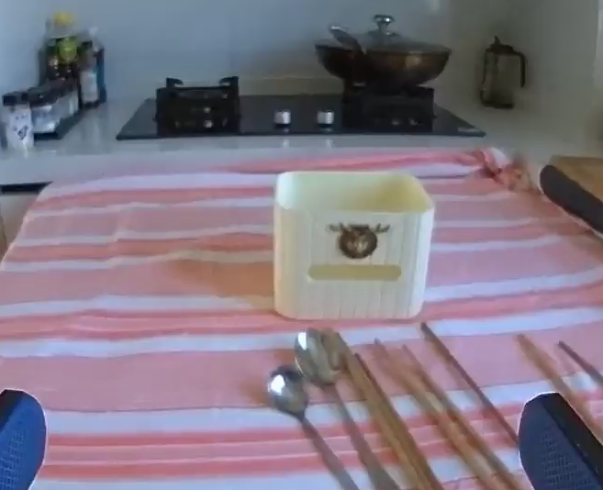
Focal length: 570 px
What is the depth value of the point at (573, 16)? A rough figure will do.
114 centimeters.
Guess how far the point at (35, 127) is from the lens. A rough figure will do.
104 centimeters.
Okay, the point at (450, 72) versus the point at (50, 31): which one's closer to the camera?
The point at (50, 31).
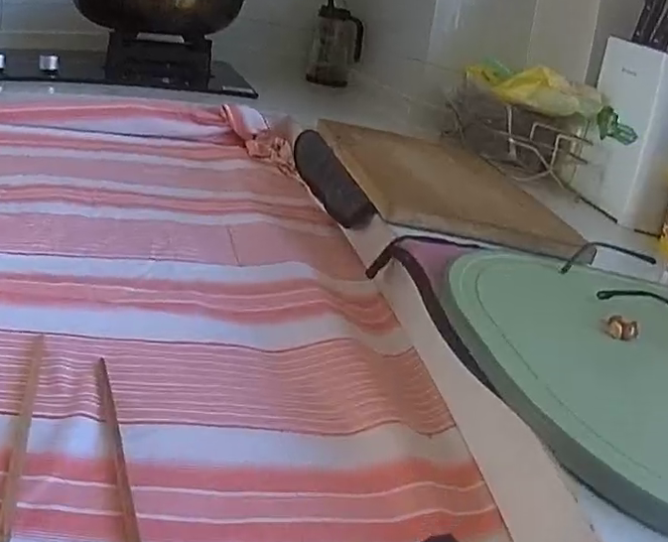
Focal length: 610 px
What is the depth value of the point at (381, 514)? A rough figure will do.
28 centimeters.
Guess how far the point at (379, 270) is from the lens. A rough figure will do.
48 centimeters.
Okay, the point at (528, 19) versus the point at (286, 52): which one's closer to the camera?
The point at (528, 19).
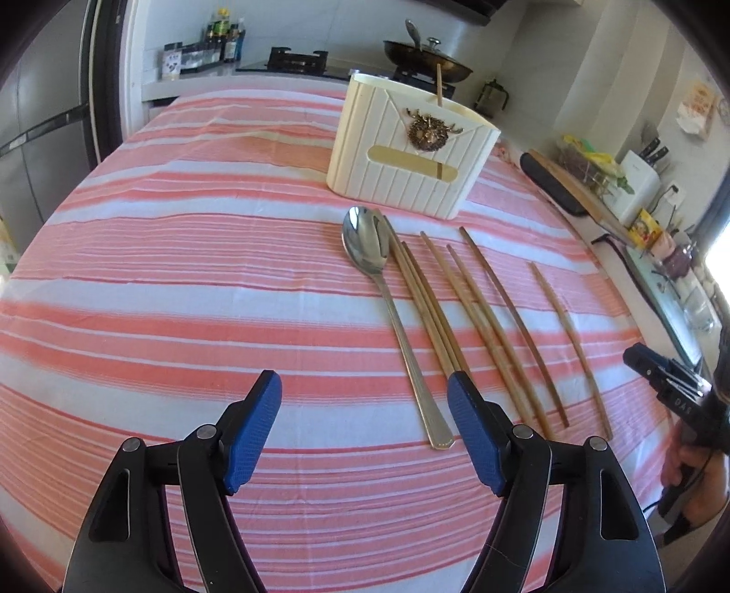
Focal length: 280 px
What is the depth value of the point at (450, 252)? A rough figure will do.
27 centimeters.
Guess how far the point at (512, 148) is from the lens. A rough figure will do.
62 centimeters.
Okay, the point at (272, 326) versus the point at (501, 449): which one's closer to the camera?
The point at (501, 449).
